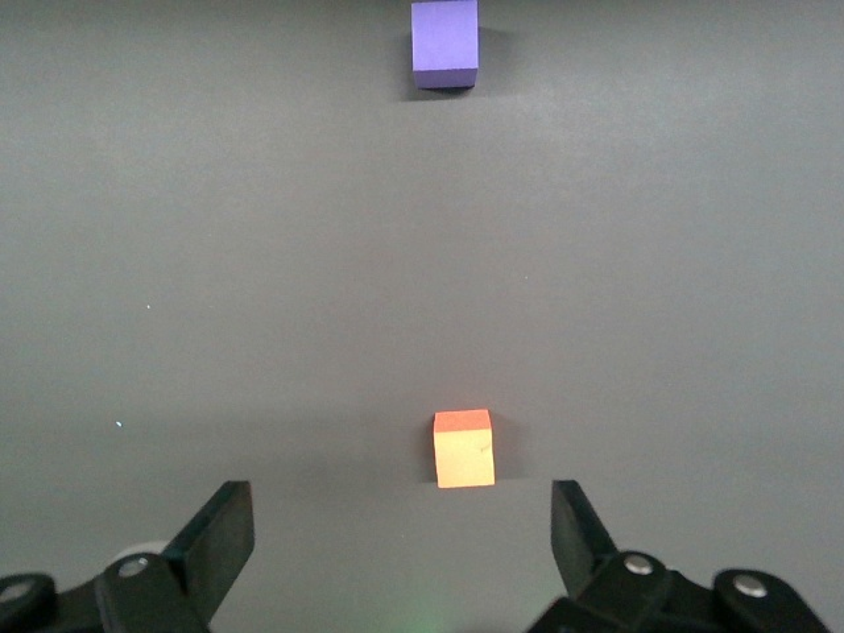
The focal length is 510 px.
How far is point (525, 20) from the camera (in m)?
0.52
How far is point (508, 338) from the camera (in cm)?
57.4
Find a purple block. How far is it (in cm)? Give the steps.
Position in the image: (443, 25)
Opposite edges: (413, 44), (478, 44)
Size in pixels = 478 − 413 = 65 px
Physical size ≈ 6.0 cm
Distance from the camera = focal length × physical size ÷ size in pixels = 510 × 6.0 ÷ 65 = 47.1 cm
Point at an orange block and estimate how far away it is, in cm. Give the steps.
Position in the image: (462, 431)
Opposite edges: (461, 412), (466, 485)
Size in pixels = √((466 − 461)² + (485 − 412)²) = 73 px
Physical size ≈ 8.0 cm
Distance from the camera = focal length × physical size ÷ size in pixels = 510 × 8.0 ÷ 73 = 55.9 cm
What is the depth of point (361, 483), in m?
0.61
